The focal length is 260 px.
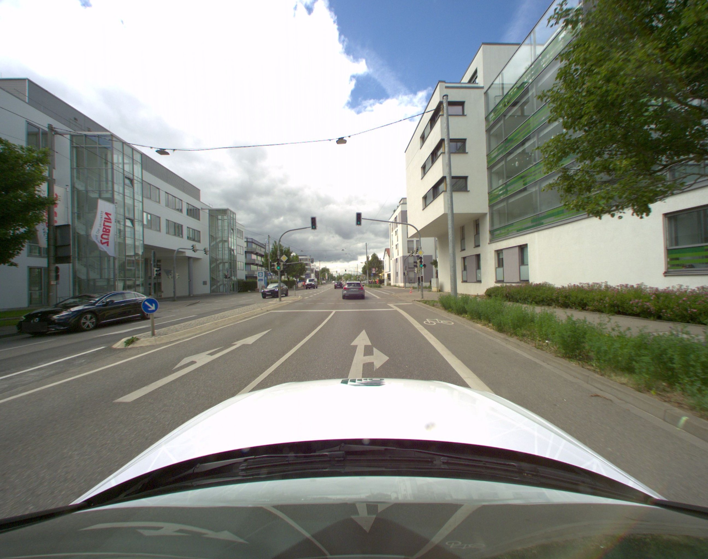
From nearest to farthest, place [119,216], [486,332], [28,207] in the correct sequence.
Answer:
1. [486,332]
2. [28,207]
3. [119,216]

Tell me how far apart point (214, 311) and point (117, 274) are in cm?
1071

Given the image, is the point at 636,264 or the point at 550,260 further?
the point at 550,260

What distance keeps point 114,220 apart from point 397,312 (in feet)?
75.3

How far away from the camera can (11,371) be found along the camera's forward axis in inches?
205

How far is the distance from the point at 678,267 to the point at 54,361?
17683mm

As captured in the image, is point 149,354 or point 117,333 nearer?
point 149,354

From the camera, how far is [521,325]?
23.3ft

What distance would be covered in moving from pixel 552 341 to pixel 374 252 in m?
53.1

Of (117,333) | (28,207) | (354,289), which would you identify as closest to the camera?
(117,333)

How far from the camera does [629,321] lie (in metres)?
8.10

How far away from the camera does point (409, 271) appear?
5054 centimetres

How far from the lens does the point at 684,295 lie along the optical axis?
24.5 feet

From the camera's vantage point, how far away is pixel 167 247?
3560cm

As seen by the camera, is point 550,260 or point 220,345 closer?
point 220,345

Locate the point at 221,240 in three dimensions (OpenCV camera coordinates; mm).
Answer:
(-23008, -6178, 44505)

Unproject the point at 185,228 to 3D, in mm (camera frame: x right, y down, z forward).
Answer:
(-26169, -7381, 39973)

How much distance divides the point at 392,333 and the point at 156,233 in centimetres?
3783

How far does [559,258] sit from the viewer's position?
13593 mm

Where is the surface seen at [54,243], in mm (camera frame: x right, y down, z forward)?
(-15578, -1743, 13564)

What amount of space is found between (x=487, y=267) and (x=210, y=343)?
19.4 m

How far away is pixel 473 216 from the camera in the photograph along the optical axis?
68.8 feet

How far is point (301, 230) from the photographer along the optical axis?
793 inches
